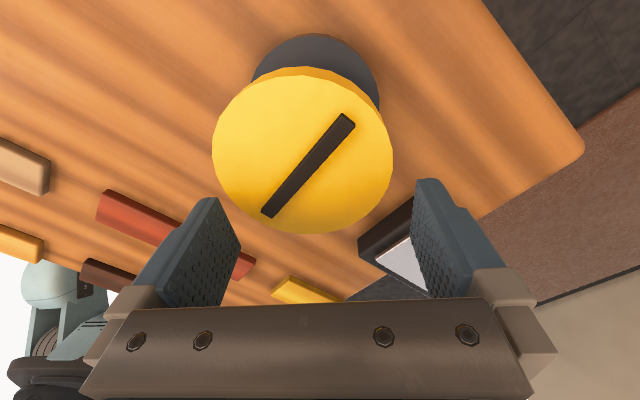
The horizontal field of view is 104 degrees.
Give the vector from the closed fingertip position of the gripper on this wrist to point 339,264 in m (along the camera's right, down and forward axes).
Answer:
(0.026, 0.075, 0.198)

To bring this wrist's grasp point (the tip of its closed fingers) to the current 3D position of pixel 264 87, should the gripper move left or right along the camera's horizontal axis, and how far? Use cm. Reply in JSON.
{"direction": "left", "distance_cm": 2.1}

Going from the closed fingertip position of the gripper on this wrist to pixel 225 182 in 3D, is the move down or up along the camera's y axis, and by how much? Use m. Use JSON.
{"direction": "up", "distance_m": 0.018}

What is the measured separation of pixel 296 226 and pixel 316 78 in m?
0.080

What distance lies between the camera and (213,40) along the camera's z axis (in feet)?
0.586

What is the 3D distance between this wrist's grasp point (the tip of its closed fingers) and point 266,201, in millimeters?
29

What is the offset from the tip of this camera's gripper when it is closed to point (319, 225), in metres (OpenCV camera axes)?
(0.001, 0.006, 0.012)

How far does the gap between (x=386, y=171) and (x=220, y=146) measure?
0.078m

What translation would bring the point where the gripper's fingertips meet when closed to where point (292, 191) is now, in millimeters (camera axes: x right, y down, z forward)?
(-13, -13, -6)

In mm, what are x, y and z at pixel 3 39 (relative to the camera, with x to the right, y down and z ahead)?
(-232, -118, 184)

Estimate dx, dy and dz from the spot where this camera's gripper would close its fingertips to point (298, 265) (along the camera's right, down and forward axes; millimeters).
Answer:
(-28, 78, 203)

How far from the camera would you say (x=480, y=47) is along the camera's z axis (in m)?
0.174

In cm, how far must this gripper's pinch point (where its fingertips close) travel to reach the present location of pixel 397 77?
13.0

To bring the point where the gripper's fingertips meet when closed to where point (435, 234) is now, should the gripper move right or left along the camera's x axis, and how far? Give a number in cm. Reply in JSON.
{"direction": "right", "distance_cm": 4.4}

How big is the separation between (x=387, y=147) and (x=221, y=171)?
80mm

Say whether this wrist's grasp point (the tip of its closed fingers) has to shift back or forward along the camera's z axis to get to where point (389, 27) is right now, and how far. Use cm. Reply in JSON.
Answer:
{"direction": "forward", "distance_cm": 3.8}

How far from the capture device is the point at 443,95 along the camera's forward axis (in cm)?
19.4

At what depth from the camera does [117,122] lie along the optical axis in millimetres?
221

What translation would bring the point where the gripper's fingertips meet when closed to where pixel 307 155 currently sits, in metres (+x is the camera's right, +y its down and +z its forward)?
(-0.005, -0.029, -0.018)

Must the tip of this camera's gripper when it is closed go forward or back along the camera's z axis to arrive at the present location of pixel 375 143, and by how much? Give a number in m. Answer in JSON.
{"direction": "back", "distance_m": 0.020}
